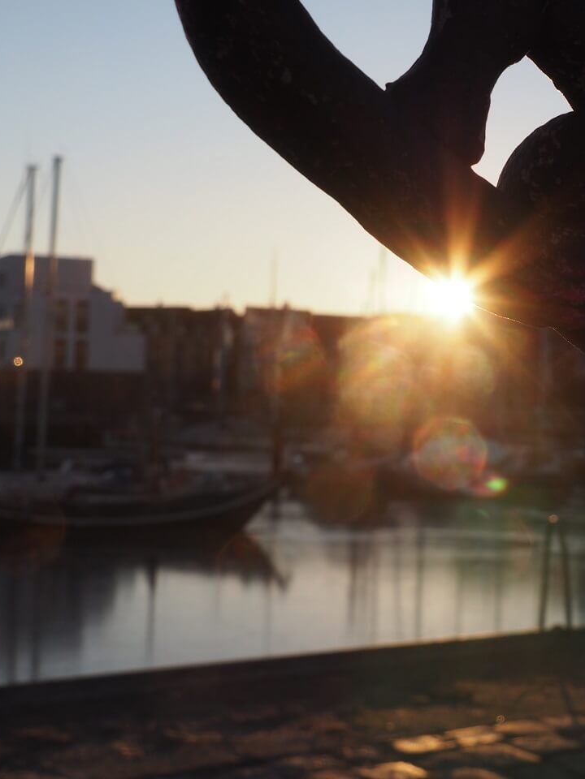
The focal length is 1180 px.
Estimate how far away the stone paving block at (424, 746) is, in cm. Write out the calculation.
Edges: (392, 747), (455, 741)
Real size ≈ 34.9 cm
Size in the image = √((455 − 392)² + (747 − 741)²) = 63 px
Distance = focal length × real size / size in the image = 1180 × 34.9 / 63 = 653.7 cm
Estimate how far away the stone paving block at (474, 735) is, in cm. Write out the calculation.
Edges: (448, 738), (498, 731)
Real size ≈ 28.9 cm
Size in the image = √((498 − 448)² + (738 − 731)²) = 50 px
Distance = focal length × real size / size in the image = 1180 × 28.9 / 50 = 682.0 cm
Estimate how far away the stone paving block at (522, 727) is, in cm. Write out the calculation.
Edges: (493, 728), (550, 728)
Real size ≈ 33.2 cm
Size in the image = 550 − 493 = 57 px
Distance = focal length × real size / size in the image = 1180 × 33.2 / 57 = 687.3 cm
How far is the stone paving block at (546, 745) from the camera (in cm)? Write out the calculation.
Edges: (517, 747), (574, 740)
Real size ≈ 31.3 cm
Size in the image = √((574 − 517)² + (747 − 740)²) = 57 px
Distance = focal length × real size / size in the image = 1180 × 31.3 / 57 = 648.0 cm
